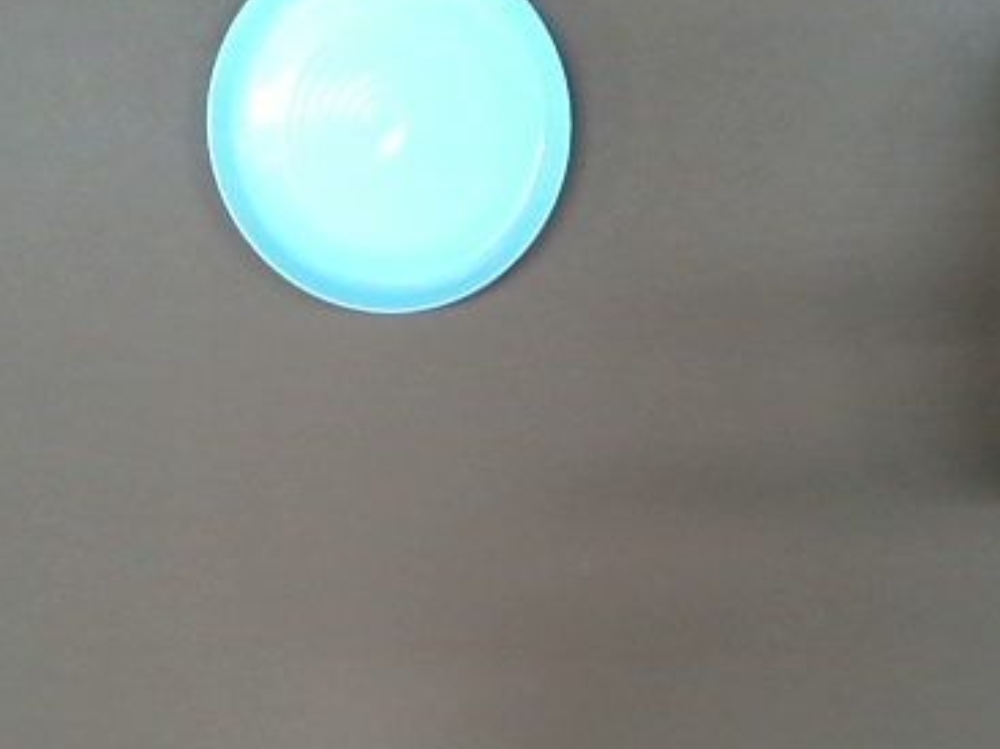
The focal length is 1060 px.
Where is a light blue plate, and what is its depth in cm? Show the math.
Position in the image: (388, 83)
Edge pixels: (208, 122), (570, 122)
Size in pixels = 570 - 208 = 362 px
Real size ≈ 18.5 cm
Depth = focal length * real size / size in pixels = 1060 * 18.5 / 362 = 54.2 cm
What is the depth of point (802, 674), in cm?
62.4
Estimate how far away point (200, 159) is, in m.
0.558
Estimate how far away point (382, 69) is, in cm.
53.7
